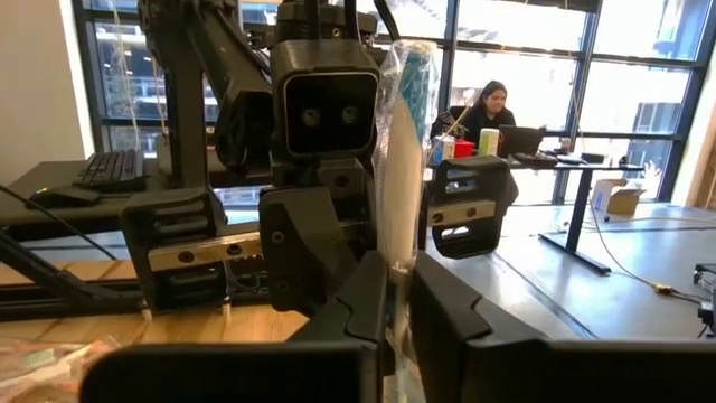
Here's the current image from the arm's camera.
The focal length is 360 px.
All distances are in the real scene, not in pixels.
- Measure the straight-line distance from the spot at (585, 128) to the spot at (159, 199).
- 4.52 metres
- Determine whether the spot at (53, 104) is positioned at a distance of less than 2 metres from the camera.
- nope
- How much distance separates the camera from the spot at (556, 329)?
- 1.99 metres
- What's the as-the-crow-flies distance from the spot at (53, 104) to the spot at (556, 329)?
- 3.81 metres
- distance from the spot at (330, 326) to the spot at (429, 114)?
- 0.05 metres
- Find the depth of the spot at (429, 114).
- 0.09 metres
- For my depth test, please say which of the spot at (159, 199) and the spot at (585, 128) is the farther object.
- the spot at (585, 128)
